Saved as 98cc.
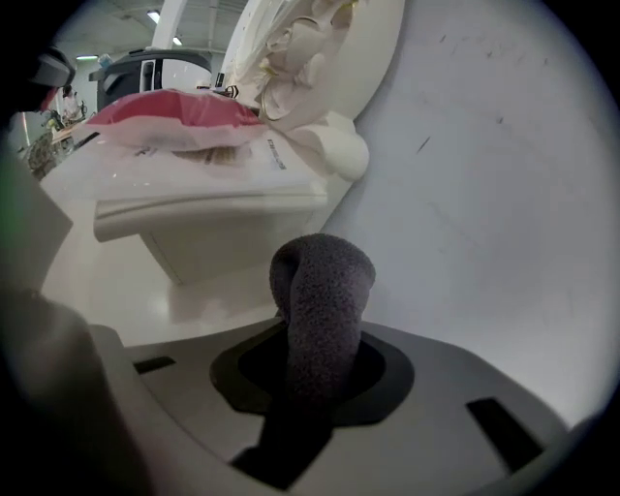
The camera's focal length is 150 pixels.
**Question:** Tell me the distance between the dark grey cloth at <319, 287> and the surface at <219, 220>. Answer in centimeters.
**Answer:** 6.4

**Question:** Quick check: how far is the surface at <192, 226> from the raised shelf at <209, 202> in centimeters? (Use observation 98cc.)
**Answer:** 1.7

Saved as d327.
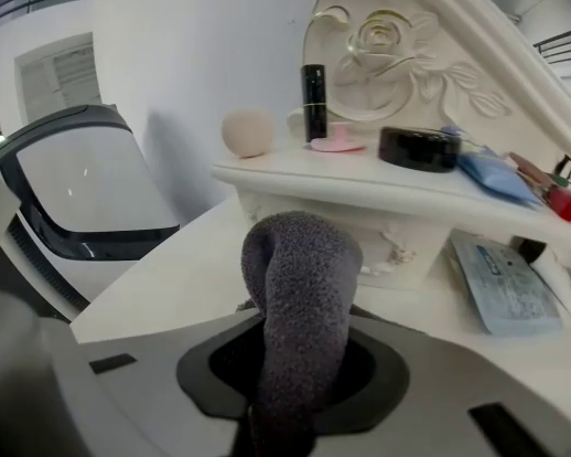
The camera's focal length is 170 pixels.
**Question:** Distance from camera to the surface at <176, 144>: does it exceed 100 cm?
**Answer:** No

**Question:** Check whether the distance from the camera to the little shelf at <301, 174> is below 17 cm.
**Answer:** Yes

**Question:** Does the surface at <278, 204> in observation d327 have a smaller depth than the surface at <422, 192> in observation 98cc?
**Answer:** No

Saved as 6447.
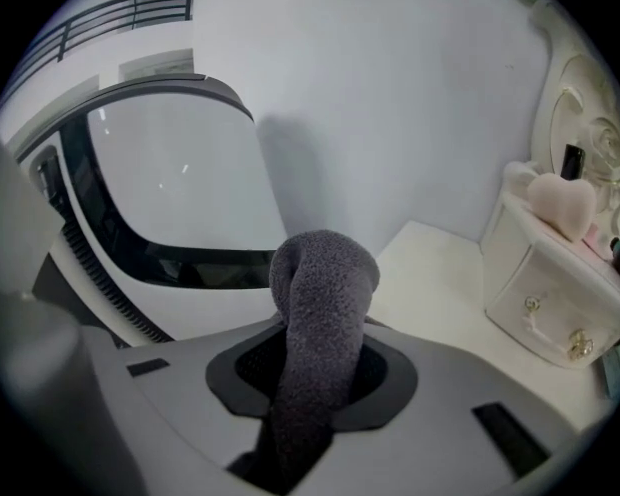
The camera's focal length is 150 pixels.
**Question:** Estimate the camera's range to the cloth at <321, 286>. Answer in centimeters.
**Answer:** 6.7

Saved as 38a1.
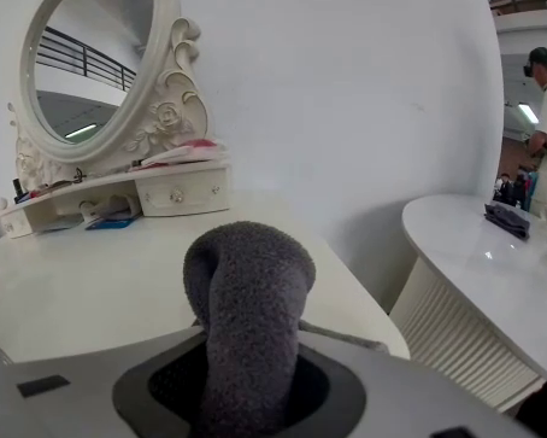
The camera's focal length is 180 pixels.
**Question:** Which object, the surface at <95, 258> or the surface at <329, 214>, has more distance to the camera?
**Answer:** surface at <329, 214>

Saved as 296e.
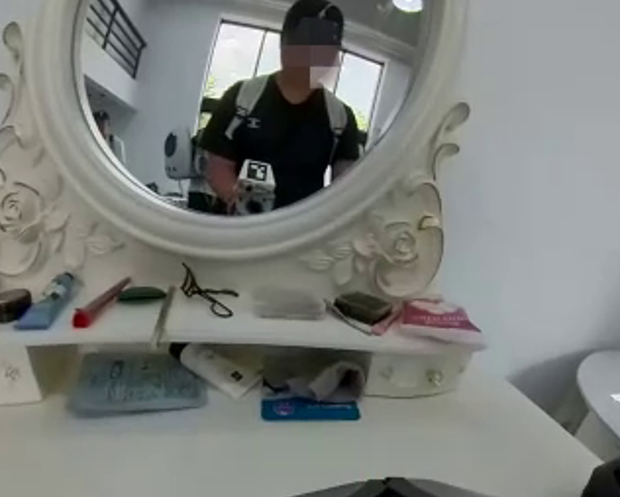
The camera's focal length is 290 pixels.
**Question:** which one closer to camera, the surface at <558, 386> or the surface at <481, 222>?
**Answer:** surface at <481, 222>

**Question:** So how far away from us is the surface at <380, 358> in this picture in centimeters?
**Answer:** 33.4

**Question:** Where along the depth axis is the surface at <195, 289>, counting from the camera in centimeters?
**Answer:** 36.1

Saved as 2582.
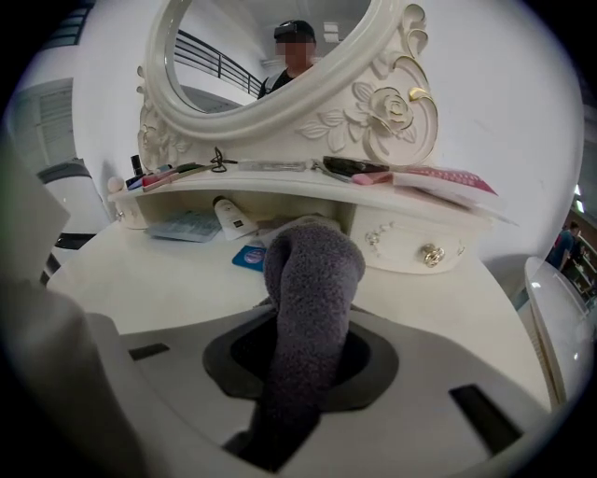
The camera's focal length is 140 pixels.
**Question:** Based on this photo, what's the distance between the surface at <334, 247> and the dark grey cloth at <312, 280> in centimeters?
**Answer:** 2.1

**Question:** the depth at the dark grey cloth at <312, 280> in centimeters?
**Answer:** 6.6

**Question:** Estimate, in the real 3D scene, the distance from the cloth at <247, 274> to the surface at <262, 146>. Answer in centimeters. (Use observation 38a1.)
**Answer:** 42.3

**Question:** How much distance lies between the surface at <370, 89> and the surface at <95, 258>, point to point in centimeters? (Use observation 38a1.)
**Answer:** 67.4

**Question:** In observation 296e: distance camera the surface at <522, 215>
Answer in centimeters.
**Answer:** 48.8

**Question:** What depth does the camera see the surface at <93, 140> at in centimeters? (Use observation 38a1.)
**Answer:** 29.5

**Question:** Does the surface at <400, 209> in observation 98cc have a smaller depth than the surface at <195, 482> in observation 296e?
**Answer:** Yes

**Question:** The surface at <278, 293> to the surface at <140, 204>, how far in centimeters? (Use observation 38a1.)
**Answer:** 35.3

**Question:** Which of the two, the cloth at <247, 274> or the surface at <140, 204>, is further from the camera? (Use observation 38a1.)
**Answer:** surface at <140, 204>

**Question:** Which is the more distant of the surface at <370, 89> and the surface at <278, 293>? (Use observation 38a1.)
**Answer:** surface at <370, 89>

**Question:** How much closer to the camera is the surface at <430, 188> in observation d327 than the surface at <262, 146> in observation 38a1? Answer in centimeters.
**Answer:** 38.3

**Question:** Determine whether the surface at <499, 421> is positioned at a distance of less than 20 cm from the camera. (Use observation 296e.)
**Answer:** No

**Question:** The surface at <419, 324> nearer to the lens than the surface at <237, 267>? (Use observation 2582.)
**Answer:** Yes

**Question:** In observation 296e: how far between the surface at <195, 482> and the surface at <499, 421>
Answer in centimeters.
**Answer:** 38.3

